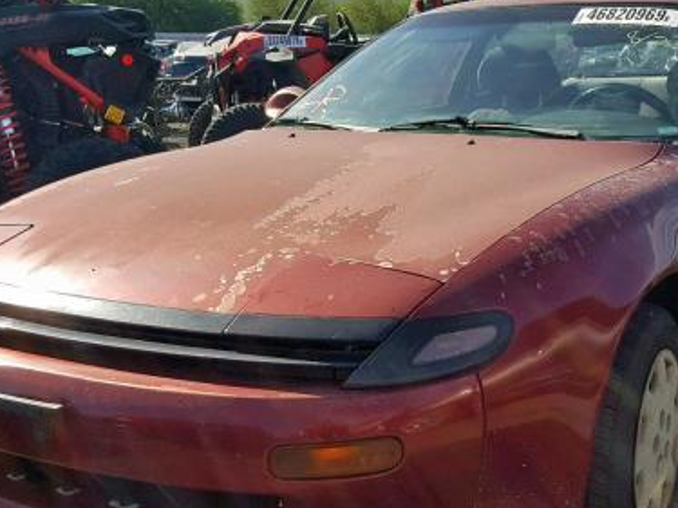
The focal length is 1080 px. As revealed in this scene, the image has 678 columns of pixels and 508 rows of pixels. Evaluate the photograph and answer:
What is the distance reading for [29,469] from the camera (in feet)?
8.25

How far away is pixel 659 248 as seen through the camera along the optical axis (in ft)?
8.89

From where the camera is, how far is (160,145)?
8.36 metres

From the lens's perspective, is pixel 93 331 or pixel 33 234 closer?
pixel 93 331

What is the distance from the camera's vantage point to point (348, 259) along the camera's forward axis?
240cm

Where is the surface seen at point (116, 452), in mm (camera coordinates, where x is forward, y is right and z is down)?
(2208, -450, 403)

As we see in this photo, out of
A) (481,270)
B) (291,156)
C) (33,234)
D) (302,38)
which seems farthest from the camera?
(302,38)

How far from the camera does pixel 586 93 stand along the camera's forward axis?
3.49 m

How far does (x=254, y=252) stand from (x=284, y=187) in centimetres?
51

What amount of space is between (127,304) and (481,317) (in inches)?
29.8

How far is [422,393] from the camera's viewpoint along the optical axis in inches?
83.4

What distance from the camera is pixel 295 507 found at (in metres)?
2.14

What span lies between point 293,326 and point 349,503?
0.37 meters

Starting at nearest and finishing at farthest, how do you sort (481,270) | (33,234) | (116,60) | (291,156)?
(481,270) → (33,234) → (291,156) → (116,60)

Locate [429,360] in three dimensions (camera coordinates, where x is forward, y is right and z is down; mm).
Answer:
(2146, 180, 213)

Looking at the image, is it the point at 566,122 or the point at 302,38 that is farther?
the point at 302,38

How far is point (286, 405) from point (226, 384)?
0.15 m

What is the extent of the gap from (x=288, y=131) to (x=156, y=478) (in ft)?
6.10

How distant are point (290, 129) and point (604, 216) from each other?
1519 millimetres

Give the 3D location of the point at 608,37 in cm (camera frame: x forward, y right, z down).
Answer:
(361, 90, -73)

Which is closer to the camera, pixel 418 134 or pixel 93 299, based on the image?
pixel 93 299

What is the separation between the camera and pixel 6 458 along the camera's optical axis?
2.54 m

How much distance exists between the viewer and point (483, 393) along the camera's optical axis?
2.17 meters
